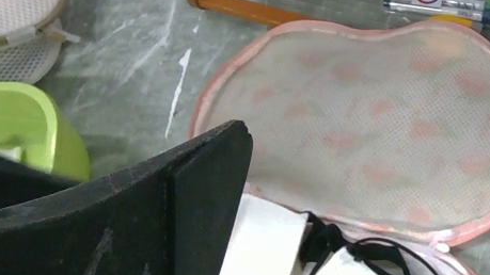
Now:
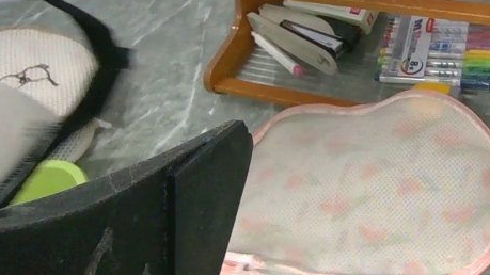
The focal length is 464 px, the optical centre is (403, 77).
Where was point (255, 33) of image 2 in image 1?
out of view
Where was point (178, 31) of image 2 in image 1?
out of view
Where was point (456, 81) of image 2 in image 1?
[477, 15]
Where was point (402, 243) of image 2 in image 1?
[410, 191]
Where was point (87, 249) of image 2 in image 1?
on the gripper
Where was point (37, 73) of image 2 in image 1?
out of view
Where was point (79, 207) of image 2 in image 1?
on the gripper
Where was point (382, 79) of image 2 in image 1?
[393, 6]
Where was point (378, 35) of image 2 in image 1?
out of view
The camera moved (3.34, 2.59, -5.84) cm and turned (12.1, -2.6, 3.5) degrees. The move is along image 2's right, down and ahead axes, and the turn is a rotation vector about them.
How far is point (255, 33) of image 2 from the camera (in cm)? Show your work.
Match in image 1: out of view, so can't triangulate
Depth by eye ≈ 60.5 cm
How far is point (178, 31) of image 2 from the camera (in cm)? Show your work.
Match in image 1: out of view, so can't triangulate
Depth by eye ≈ 67.1 cm
